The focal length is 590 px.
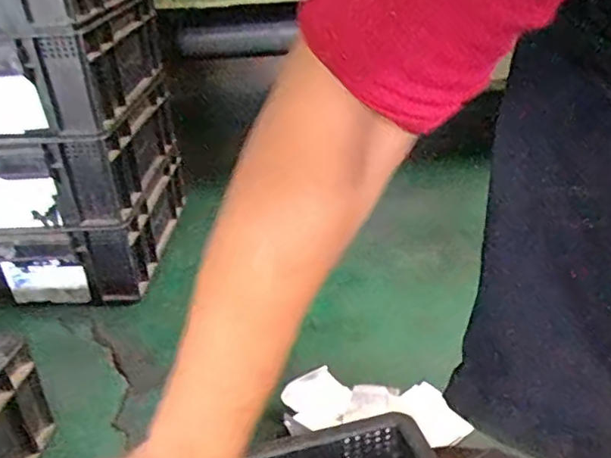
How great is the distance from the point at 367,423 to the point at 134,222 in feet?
1.552

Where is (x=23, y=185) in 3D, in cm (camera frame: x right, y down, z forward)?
(-32.4, -4.7, 70.7)

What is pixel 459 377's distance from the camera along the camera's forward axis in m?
0.431

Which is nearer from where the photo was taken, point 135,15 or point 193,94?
point 135,15

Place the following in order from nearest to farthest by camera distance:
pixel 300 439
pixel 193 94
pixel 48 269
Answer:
pixel 300 439
pixel 48 269
pixel 193 94

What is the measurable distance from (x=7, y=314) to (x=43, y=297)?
0.155 ft

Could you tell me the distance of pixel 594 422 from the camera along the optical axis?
377mm

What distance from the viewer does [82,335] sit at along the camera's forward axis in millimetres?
741

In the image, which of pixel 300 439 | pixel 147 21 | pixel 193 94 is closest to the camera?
pixel 300 439

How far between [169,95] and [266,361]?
74.6 centimetres

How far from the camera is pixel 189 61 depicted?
3.407 feet

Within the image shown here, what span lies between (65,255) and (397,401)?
45.2cm

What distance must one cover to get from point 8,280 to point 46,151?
0.629ft

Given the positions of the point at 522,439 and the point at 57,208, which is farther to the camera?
the point at 57,208

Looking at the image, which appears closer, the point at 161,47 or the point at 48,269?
the point at 48,269

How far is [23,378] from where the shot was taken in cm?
51.8

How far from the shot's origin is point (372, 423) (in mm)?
400

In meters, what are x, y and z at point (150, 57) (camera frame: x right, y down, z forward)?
(-0.220, -0.241, 0.889)

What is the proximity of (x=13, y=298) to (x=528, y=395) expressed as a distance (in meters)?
0.653

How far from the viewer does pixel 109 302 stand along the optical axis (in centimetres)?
79.6

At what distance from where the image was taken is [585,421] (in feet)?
1.245

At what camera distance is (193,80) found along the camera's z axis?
40.38 inches

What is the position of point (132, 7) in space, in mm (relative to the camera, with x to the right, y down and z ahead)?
(-223, -285, 817)
